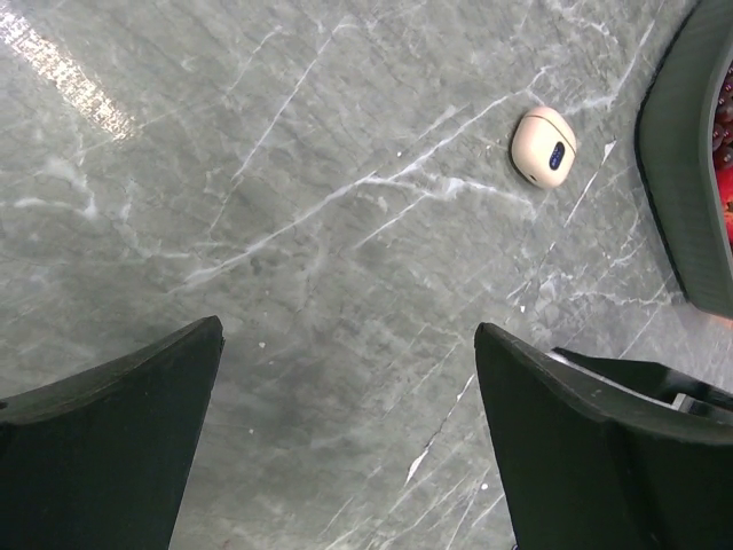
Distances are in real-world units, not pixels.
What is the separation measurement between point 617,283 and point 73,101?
0.442m

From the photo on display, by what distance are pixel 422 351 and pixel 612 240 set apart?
0.239 metres

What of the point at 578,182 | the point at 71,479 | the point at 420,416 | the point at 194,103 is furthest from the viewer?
the point at 578,182

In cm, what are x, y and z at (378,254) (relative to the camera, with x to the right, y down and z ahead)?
(0.8, -1.3, 25.1)

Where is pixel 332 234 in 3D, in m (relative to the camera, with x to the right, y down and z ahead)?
(-0.017, -0.022, 0.232)

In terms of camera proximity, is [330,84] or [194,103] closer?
[194,103]

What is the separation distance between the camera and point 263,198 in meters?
0.207

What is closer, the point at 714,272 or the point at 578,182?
the point at 578,182

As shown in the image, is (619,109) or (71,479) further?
(619,109)

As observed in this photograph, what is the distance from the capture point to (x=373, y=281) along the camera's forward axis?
252mm

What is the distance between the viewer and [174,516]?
0.117 m

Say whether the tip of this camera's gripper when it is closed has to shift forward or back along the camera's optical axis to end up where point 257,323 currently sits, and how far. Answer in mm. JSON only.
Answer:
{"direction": "forward", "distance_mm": 66}

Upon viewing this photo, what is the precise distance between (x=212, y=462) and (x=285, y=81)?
182 millimetres

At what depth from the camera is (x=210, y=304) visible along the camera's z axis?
200 millimetres

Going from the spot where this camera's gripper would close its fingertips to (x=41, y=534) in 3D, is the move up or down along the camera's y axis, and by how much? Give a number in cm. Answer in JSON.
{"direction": "down", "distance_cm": 2.3}

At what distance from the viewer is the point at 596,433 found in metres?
0.072

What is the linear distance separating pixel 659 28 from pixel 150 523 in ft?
1.667

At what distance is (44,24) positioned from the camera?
15.1cm

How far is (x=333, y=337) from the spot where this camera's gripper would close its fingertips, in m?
0.095

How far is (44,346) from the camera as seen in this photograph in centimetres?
16.6

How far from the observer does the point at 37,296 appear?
0.533 ft

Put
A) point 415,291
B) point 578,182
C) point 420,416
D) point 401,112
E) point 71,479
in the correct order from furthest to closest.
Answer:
point 578,182 → point 420,416 → point 415,291 → point 401,112 → point 71,479

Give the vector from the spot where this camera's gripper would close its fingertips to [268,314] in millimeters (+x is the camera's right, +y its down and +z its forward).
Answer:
(-41, 0, 68)

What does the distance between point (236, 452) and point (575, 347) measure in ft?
1.013

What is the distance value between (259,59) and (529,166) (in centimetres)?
18.4

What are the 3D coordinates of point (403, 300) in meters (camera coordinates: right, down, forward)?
(0.023, 0.014, 0.268)

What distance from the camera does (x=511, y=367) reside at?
0.112 meters
